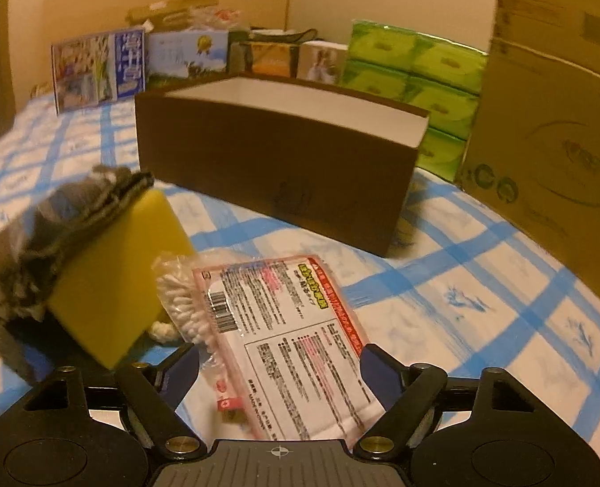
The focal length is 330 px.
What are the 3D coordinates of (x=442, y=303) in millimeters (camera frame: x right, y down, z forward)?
(132, 53, 284)

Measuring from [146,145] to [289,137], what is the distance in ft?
0.68

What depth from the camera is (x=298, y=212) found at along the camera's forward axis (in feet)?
1.13

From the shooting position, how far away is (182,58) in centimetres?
79.5

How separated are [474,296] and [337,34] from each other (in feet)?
4.90

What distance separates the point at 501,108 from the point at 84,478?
22.39 inches

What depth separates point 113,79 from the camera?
2.493ft

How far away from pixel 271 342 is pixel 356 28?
0.59m

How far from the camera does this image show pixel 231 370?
17.4cm

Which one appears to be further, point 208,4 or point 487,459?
point 208,4

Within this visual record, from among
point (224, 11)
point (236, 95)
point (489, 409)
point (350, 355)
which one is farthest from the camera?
point (224, 11)

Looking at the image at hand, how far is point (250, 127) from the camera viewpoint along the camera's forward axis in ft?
1.03

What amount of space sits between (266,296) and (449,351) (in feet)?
0.51

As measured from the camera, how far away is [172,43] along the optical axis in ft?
2.54

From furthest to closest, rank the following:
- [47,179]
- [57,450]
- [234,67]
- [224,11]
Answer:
[224,11] → [234,67] → [47,179] → [57,450]

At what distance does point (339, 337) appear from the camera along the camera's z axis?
218 mm

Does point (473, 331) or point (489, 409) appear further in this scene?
point (473, 331)

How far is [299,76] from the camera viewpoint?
68.2 centimetres

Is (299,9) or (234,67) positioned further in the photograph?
(299,9)

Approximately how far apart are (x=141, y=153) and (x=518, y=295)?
49.0cm

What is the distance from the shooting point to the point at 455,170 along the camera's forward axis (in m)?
0.53

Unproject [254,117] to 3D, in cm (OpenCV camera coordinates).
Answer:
(-4.3, -12.3, 30.6)

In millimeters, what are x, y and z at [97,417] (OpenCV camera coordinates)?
(-112, 95, 142)
